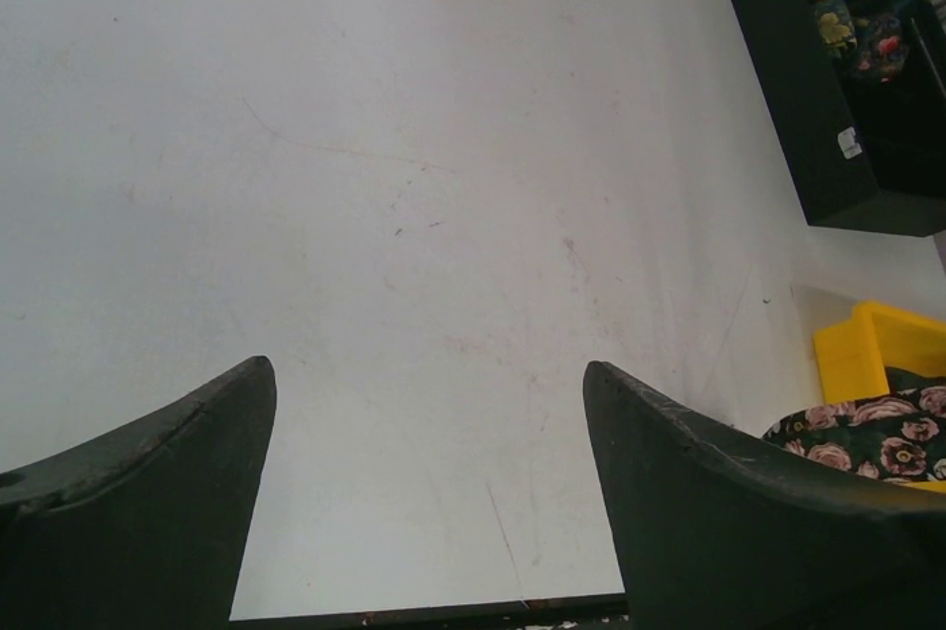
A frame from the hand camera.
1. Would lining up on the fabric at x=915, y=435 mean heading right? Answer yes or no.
yes
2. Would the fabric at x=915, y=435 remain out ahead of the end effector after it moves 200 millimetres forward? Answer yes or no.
no
